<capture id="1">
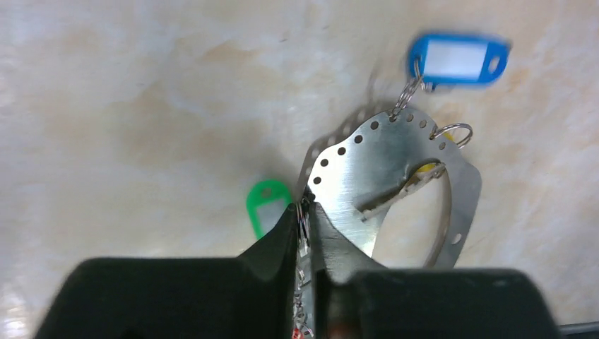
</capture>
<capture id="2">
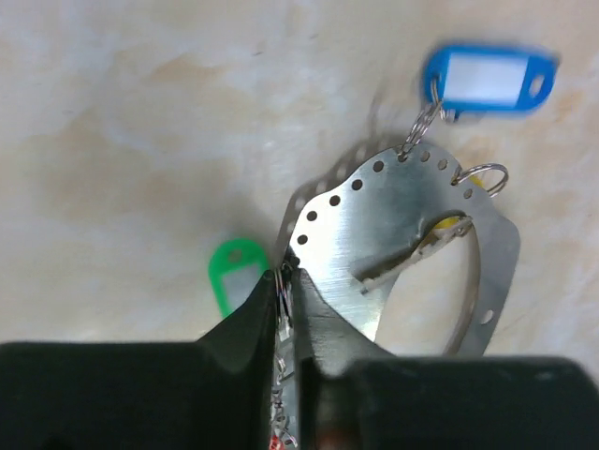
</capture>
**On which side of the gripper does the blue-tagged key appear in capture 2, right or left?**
right

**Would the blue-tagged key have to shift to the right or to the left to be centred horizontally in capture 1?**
left

